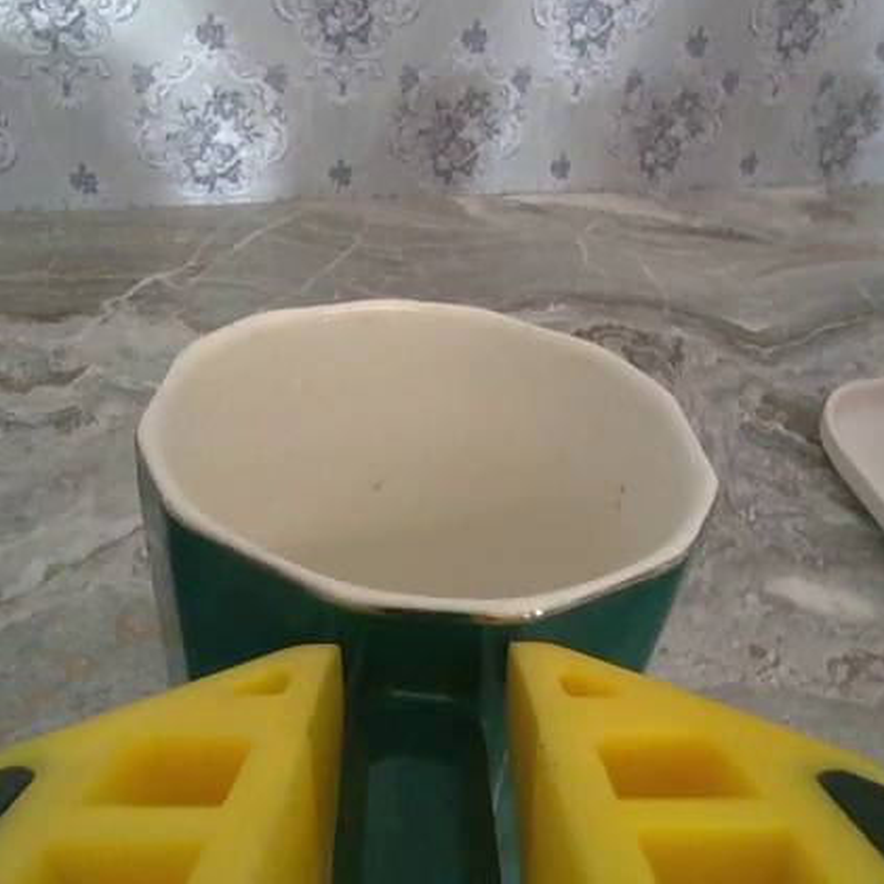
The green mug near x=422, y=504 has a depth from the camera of seven inches.
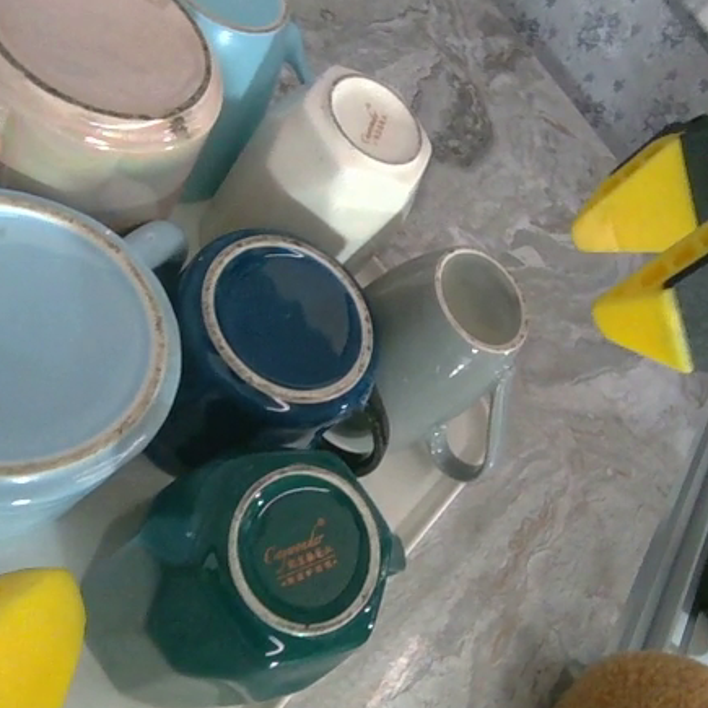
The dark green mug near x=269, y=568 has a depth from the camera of seven inches.
